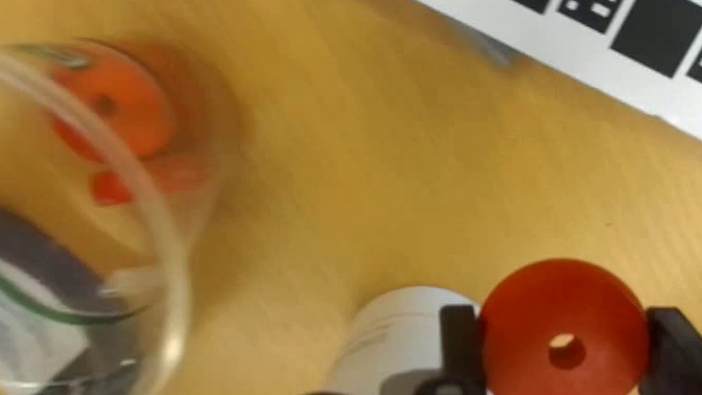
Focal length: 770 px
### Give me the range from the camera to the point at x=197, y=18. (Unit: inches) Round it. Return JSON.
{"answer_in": 10}

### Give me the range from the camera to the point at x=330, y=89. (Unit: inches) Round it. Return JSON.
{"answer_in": 10}

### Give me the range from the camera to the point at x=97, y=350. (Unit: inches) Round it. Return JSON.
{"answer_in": 10}

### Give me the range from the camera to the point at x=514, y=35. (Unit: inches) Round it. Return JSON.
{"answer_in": 8}

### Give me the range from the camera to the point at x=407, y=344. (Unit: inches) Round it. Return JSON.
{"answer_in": 9}

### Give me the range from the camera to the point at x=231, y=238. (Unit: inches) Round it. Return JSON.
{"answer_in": 11}

